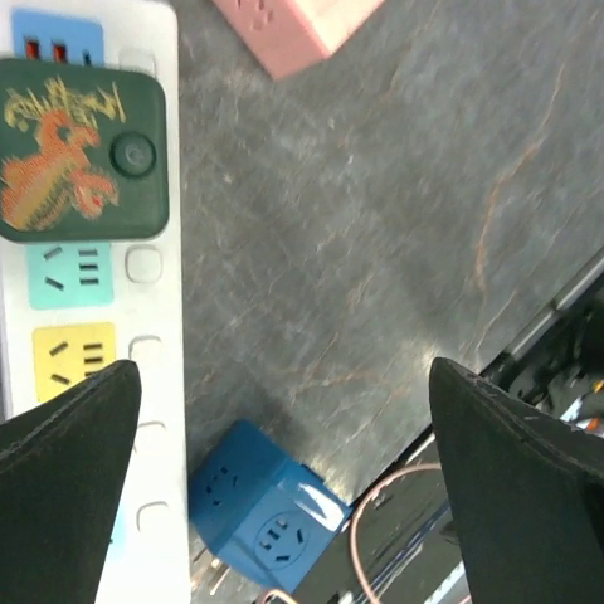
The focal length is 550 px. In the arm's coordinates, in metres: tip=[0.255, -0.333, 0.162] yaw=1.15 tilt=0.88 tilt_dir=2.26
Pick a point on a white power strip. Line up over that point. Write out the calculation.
White power strip: at (126, 320)
Going straight down, the gripper lands at: (163, 316)
Offset right in the picture ~ -0.017 m
Offset up in the picture ~ 0.000 m
Picture right, in the arm's axes = (cos(yaw), sin(yaw)) = (cos(1.15), sin(1.15)) = (0.408, 0.913)
Picture up, in the arm's axes = (-sin(yaw), cos(yaw)) = (-0.913, 0.408)
Move = offset right * picture right + offset up * picture up = -0.017 * (0.408, 0.913) + 0.000 * (-0.913, 0.408) = (-0.007, -0.016) m
New position = tip + move = (0.255, -0.333) + (-0.007, -0.016) = (0.248, -0.349) m
Distance to move = sqrt((-0.007)**2 + (-0.016)**2) = 0.017 m
Lined up before the move (within 0.02 m)? 0.017 < 0.02, so yes
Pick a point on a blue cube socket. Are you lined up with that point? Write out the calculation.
Blue cube socket: at (267, 516)
Going straight down, the gripper lands at: (163, 316)
Offset right in the picture ~ 0.041 m
Offset up in the picture ~ -0.098 m
Picture right, in the arm's axes = (cos(yaw), sin(yaw)) = (cos(1.15), sin(1.15)) = (0.408, 0.913)
Picture up, in the arm's axes = (-sin(yaw), cos(yaw)) = (-0.913, 0.408)
Move = offset right * picture right + offset up * picture up = 0.041 * (0.408, 0.913) + (-0.098) * (-0.913, 0.408) = (0.106, -0.003) m
New position = tip + move = (0.255, -0.333) + (0.106, -0.003) = (0.361, -0.336) m
Distance to move = sqrt(0.106**2 + (-0.003)**2) = 0.106 m
Lined up (within 0.02 m)? 0.106 >= 0.02, so no
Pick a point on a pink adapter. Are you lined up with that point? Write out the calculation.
Pink adapter: at (293, 32)
Going straight down, the gripper lands at: (163, 316)
Offset right in the picture ~ 0.058 m
Offset up in the picture ~ 0.129 m
Picture right, in the arm's axes = (cos(yaw), sin(yaw)) = (cos(1.15), sin(1.15)) = (0.408, 0.913)
Picture up, in the arm's axes = (-sin(yaw), cos(yaw)) = (-0.913, 0.408)
Move = offset right * picture right + offset up * picture up = 0.058 * (0.408, 0.913) + 0.129 * (-0.913, 0.408) = (-0.094, 0.106) m
New position = tip + move = (0.255, -0.333) + (-0.094, 0.106) = (0.161, -0.227) m
Distance to move = sqrt((-0.094)**2 + 0.106**2) = 0.142 m
Lined up (within 0.02 m)? 0.142 >= 0.02, so no
